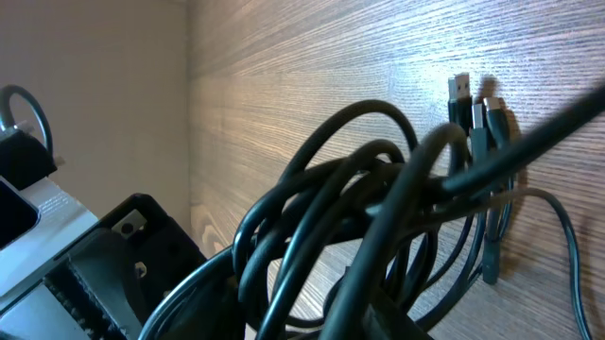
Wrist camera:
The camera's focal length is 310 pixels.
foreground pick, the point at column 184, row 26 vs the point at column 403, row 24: The point at column 403, row 24.
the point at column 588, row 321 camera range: 0.134 metres.
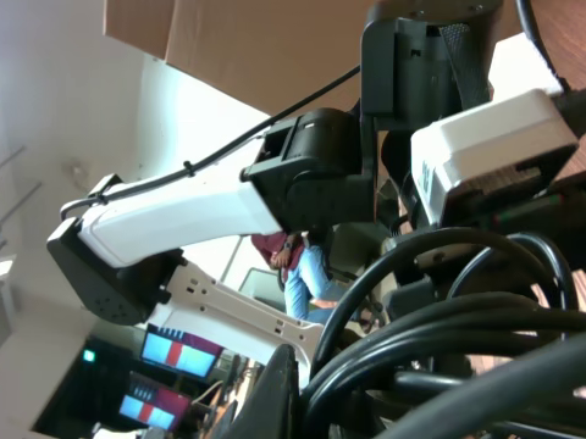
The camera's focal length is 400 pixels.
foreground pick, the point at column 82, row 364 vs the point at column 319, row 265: The point at column 319, row 265.
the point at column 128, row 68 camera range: 2.897 metres.
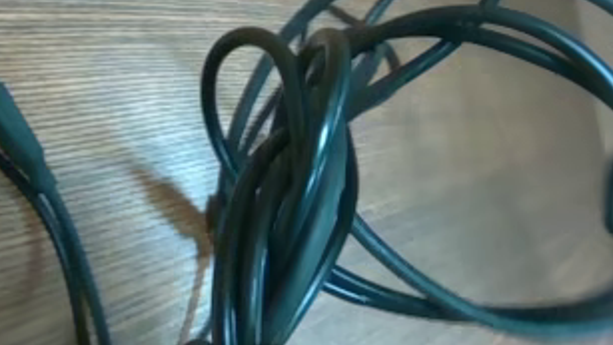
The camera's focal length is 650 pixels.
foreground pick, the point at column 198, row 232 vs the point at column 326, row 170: The point at column 326, row 170.
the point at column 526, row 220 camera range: 0.584 metres.
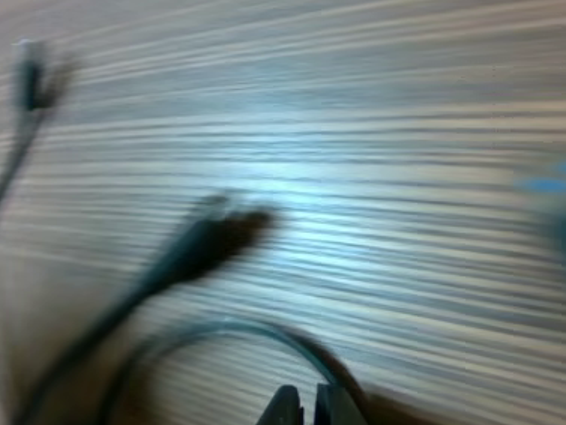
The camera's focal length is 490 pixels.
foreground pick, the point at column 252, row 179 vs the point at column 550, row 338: The point at column 550, row 338.
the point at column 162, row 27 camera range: 0.149 metres.
